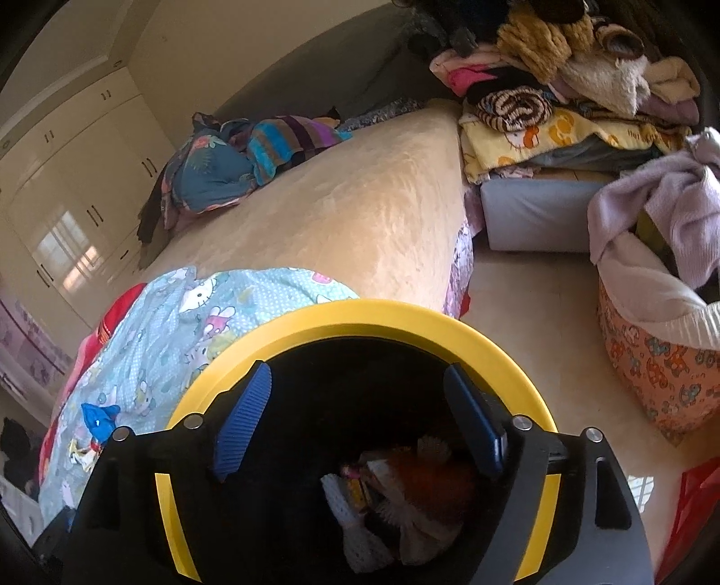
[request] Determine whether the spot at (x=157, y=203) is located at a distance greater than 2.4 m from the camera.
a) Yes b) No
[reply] b
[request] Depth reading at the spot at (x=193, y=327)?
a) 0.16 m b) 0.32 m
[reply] b
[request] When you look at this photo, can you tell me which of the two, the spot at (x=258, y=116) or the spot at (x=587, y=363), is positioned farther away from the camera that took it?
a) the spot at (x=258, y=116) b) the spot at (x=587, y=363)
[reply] a
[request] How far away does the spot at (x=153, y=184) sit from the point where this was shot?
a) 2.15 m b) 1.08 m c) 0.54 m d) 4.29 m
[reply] a
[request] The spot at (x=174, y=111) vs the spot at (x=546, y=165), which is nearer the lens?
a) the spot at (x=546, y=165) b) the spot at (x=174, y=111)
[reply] a
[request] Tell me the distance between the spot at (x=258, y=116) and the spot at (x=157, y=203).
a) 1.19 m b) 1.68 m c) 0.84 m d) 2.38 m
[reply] c
